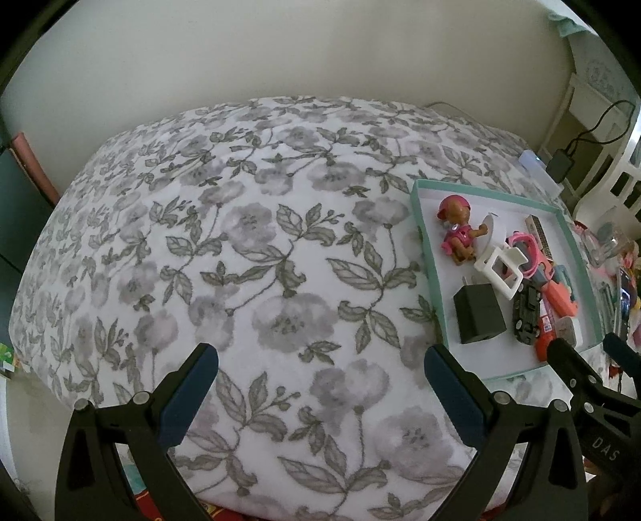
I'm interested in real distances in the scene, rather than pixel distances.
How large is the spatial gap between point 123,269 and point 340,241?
0.287m

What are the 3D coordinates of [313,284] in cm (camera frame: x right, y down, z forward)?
(-0.6, 0.9, 24.0)

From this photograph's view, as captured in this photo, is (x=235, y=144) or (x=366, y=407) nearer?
(x=366, y=407)

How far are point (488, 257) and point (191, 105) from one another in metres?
0.725

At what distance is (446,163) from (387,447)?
38.6 cm

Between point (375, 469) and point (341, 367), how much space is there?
10.1 centimetres

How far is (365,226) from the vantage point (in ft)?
0.885

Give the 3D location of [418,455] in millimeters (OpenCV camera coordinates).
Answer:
(86, 156, 159)

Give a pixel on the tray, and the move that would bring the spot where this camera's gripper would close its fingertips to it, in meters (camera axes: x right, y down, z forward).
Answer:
[426,256], offset (0.109, -0.054, 0.104)

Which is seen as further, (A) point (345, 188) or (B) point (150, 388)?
(A) point (345, 188)

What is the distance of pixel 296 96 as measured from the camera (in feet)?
1.449

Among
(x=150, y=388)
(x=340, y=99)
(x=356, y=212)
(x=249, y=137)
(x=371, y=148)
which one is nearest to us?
(x=150, y=388)

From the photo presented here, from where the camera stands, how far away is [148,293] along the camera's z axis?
23.9cm

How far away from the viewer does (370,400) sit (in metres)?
0.187

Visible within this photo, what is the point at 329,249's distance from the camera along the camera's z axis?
257mm

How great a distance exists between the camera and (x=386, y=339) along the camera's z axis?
21.2 cm

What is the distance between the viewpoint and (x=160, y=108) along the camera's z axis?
1.531 feet

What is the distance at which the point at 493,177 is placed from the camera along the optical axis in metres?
0.316
